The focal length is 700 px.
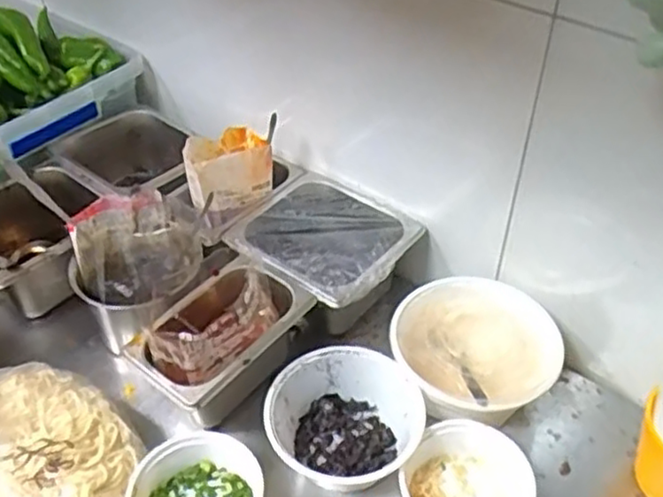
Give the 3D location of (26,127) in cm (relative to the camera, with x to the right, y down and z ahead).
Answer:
(-37.6, -14.9, 85.7)

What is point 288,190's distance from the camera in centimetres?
84.7

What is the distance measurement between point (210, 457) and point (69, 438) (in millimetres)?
128

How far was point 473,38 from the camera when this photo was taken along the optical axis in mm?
900

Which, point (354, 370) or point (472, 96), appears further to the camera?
point (472, 96)

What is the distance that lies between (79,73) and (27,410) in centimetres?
52.0

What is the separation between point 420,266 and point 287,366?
22.1 centimetres

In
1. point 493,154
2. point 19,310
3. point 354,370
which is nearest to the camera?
point 354,370

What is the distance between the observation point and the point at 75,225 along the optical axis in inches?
29.64

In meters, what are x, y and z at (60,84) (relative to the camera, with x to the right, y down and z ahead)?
(-0.370, -0.224, 0.949)

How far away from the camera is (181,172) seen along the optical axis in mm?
859

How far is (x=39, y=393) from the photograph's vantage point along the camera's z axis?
65.3cm

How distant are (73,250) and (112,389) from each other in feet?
0.509

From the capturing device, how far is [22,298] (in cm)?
78.8

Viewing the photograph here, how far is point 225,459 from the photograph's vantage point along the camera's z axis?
65.7cm

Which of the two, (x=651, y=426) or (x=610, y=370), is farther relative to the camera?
(x=610, y=370)

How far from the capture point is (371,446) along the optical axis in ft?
2.222

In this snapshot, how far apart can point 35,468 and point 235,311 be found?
0.213 meters

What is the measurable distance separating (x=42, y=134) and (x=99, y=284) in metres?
0.251

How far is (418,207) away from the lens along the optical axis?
33.05 inches

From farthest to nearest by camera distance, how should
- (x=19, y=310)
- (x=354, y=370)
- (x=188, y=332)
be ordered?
1. (x=19, y=310)
2. (x=354, y=370)
3. (x=188, y=332)

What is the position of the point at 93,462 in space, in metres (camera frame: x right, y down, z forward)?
(-0.211, 0.190, 0.617)

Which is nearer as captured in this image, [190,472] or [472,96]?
[190,472]
